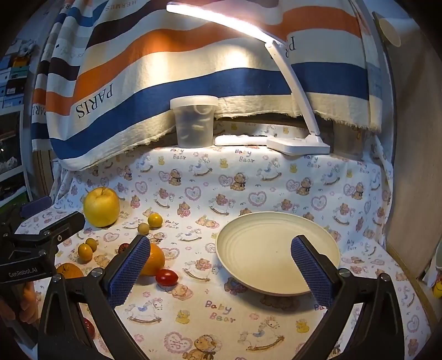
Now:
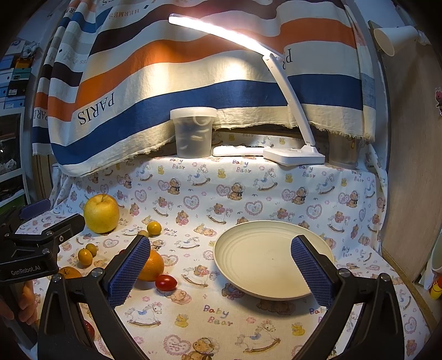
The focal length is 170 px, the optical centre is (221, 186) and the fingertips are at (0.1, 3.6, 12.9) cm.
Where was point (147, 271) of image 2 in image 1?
[147, 266]
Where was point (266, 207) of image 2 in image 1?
[270, 198]
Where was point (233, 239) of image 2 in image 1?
[235, 232]
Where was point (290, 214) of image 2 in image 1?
[295, 205]
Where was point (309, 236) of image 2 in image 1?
[313, 230]
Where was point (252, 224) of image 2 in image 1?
[256, 216]
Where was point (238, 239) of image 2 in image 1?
[241, 231]
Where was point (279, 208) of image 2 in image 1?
[283, 199]
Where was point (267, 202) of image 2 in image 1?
[271, 192]
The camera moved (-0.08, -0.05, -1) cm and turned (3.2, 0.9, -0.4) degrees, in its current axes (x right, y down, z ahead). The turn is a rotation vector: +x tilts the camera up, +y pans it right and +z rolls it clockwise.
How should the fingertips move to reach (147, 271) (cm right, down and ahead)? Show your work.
Match in image 1: (147, 266)
Lens distortion: too large to triangulate
Depth by eye ≈ 18.4 cm
Right of the camera ≈ -9.5 cm
Down from the camera ≈ 10.9 cm
Offset = (right, down, depth) - fingertips = (-9.5, 10.9, 18.4) - (0.1, 3.6, 12.9) = (-9.6, 7.3, 5.5) cm
Is that point where the fingertips would close? no
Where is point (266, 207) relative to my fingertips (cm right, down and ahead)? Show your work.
Match in image 1: (270, 198)
Lens distortion: small
With the camera's turn undone = (270, 198) rotated by (-3.2, -0.9, 0.4) degrees = (267, 208)
Disparity in x = 267 - 266 = 1 px, too small to triangulate
Depth by eye ≈ 33.2 cm
Right of the camera ≈ 9.2 cm
Down from the camera ≈ 4.2 cm
Offset = (right, down, depth) - fingertips = (9.2, 4.2, 33.2) - (0.1, 3.6, 12.9) = (9.1, 0.6, 20.3) cm
Is that point where the fingertips would close? no
